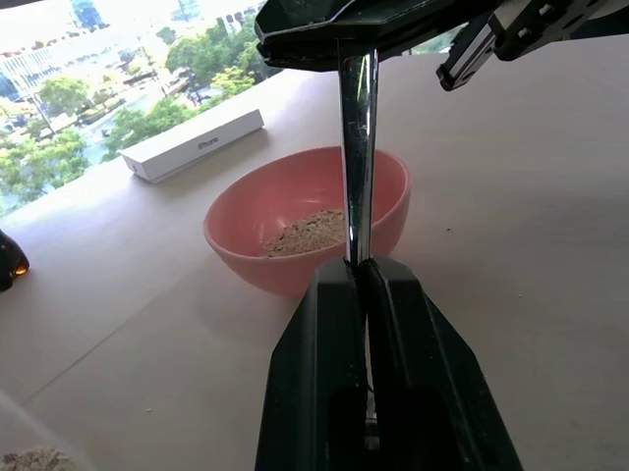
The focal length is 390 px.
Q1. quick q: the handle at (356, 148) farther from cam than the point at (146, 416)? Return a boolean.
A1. False

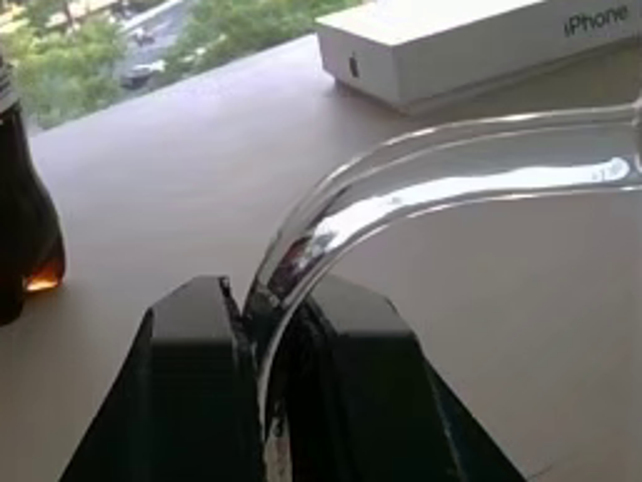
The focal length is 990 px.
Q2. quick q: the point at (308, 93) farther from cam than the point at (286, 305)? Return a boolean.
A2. True

